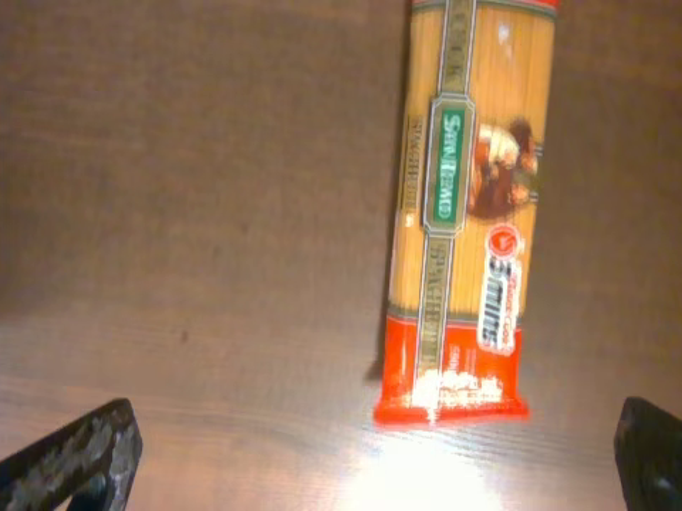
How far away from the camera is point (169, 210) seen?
0.289m

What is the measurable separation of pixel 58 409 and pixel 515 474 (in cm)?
30.5

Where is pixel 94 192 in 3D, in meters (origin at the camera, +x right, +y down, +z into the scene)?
(-0.146, -0.038, 0.287)

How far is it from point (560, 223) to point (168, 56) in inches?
10.47

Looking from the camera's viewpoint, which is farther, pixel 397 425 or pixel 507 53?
pixel 397 425

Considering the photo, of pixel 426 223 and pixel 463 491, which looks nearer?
pixel 426 223

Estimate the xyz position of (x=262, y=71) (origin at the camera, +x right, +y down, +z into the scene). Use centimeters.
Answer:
(-4.6, -11.0, 28.1)

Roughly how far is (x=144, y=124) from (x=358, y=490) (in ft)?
0.894

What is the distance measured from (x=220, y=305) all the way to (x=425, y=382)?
135 mm

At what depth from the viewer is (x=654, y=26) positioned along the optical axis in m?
0.282

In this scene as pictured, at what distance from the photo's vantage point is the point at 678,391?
31.2 centimetres

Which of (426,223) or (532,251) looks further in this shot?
(532,251)

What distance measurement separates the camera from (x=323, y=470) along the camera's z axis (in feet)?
1.022

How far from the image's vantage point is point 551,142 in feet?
0.949

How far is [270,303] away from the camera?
0.974ft

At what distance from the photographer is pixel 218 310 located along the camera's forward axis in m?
0.297

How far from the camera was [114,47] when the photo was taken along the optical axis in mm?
277

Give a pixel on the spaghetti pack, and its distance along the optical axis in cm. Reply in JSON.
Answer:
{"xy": [459, 213], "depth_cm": 26.5}
